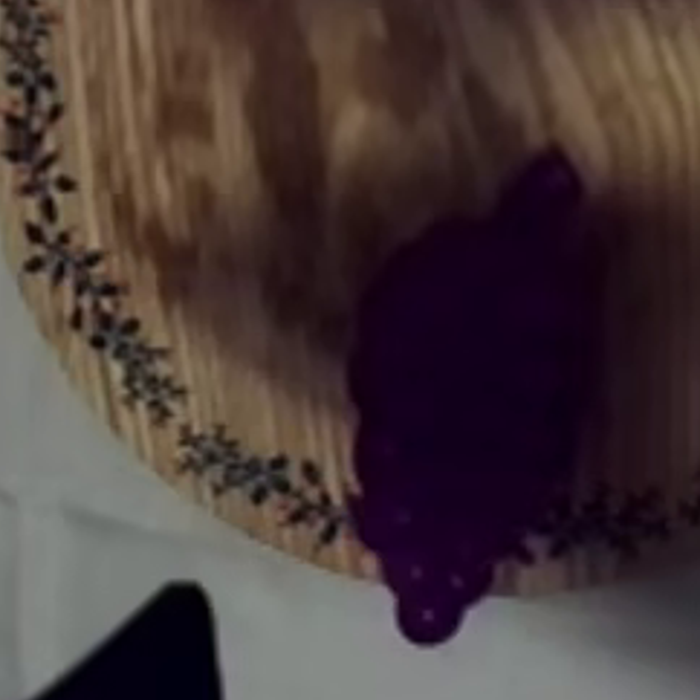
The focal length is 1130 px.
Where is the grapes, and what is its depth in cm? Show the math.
Location: (478, 389)
Edge pixels: (351, 399), (591, 399)
Span in the image = 591 - 351 = 240 px
True span ≈ 6.3 cm
Depth = focal length · true span / span in the image = 1130 · 6.3 / 240 = 29.7 cm
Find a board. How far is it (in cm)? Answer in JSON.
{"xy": [374, 53], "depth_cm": 30.6}
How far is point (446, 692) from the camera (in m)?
0.349
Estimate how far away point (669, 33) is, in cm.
29.0
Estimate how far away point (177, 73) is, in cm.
31.7
